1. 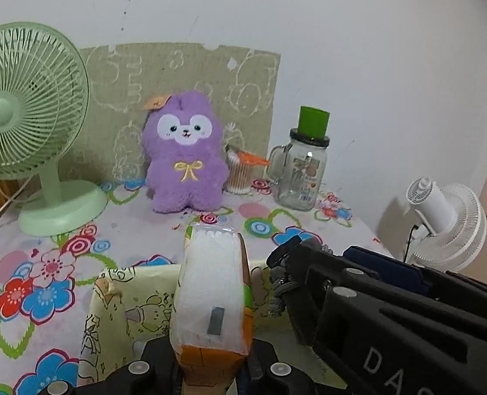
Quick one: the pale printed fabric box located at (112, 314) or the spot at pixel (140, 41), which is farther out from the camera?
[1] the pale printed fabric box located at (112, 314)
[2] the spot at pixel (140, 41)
2
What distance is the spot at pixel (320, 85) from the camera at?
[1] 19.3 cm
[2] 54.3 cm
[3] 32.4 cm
2
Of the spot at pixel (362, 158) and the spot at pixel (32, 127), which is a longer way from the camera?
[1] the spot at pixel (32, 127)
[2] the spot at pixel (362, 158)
2
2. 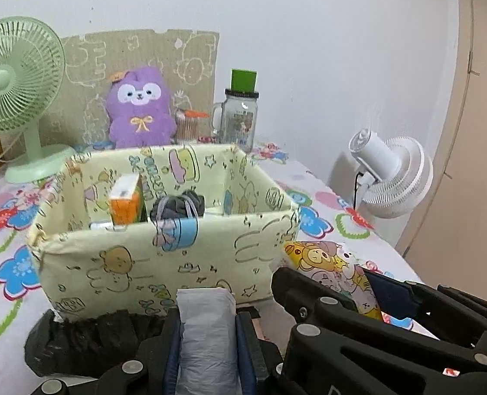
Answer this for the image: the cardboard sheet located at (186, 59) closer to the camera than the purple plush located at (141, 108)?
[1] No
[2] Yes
1
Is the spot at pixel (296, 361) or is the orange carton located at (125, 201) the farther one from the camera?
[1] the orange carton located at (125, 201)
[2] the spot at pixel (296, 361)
1
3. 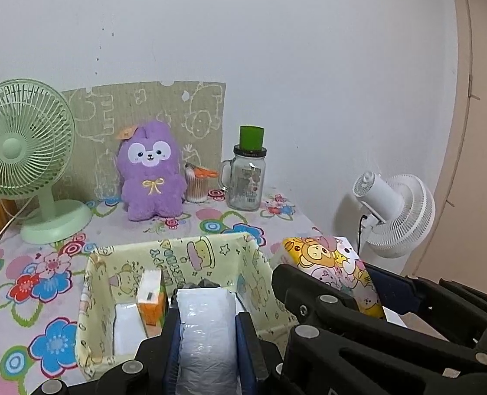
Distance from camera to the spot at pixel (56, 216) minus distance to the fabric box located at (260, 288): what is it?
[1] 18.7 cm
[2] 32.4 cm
1
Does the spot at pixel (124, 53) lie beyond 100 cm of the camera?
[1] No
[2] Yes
1
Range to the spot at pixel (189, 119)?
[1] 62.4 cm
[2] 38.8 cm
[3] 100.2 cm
1
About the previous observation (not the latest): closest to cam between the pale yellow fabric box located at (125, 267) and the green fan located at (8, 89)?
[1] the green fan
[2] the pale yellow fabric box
2
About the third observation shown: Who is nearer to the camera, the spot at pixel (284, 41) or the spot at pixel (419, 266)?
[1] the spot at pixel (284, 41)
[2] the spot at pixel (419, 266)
1
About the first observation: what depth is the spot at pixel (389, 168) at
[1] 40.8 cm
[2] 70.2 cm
2
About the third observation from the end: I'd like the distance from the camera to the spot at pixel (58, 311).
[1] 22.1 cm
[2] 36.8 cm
1
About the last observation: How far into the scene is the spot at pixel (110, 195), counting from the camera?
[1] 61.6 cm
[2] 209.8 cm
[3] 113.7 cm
1
